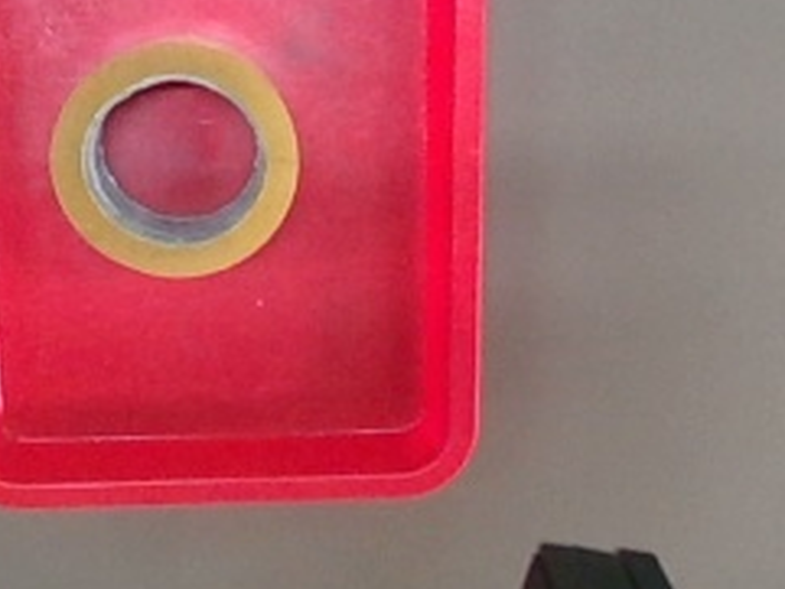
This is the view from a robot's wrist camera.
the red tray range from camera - 612 millimetres
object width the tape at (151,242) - 113 millimetres
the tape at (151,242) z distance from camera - 600 millimetres
